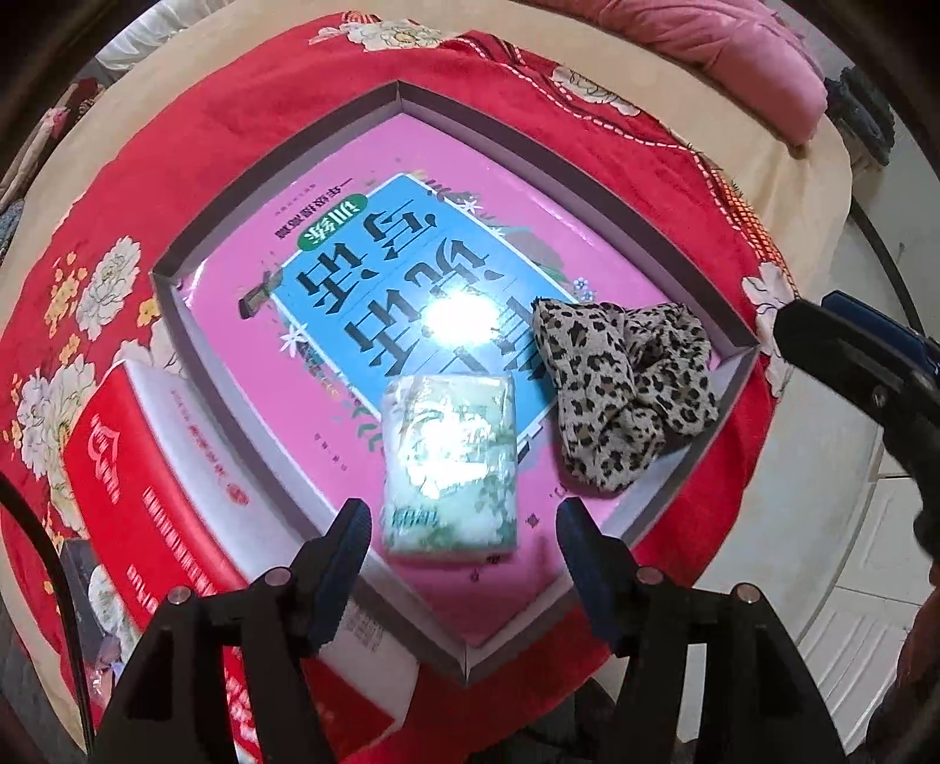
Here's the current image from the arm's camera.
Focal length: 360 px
Question: Taking the leopard-print scrunchie as reference, does the green-white packet lie to the right or left of it in the picture?
(A) left
(B) right
Answer: A

Question: In the robot's view, is the green-white packet narrower than 9 centimetres?
(A) No
(B) Yes
Answer: B

